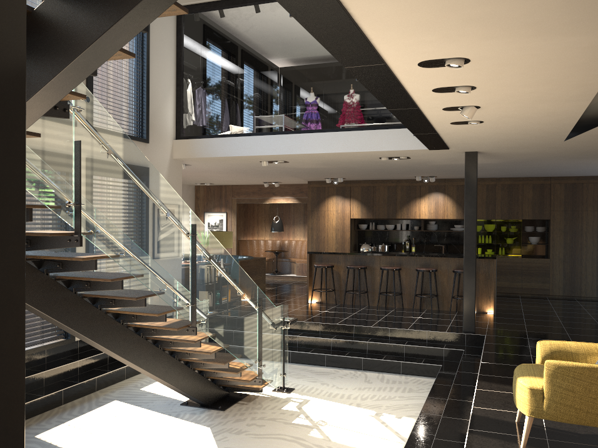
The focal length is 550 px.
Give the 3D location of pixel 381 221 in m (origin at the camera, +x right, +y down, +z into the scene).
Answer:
(2.16, -0.06, 14.45)

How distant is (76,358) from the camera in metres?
7.17

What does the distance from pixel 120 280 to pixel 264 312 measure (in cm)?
270

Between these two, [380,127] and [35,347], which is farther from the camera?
[380,127]

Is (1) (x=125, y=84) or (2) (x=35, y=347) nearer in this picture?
(2) (x=35, y=347)

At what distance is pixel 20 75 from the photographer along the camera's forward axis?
0.97 metres

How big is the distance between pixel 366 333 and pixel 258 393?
92.5 inches

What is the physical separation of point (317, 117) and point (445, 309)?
22.9m

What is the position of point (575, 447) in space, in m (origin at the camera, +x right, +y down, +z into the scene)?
(2.00, 1.61, 3.97)

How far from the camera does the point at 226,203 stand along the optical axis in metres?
16.1

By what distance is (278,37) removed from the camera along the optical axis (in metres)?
32.3

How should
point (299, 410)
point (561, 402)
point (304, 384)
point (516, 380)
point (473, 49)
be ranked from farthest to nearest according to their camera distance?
1. point (304, 384)
2. point (299, 410)
3. point (516, 380)
4. point (561, 402)
5. point (473, 49)

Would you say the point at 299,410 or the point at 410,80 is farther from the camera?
the point at 299,410

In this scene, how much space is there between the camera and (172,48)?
9.50 m

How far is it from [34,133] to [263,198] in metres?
13.0

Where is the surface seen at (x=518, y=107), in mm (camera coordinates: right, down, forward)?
(2023, -1079, 5115)

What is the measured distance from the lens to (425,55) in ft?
11.8

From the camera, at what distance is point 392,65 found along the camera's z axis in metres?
3.83

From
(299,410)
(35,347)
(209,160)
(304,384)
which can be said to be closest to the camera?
(299,410)

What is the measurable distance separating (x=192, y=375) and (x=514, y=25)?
4.74m

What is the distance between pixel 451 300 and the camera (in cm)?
989

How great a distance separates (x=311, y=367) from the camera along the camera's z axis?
8.26 metres

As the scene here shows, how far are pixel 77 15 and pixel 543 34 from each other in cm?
251
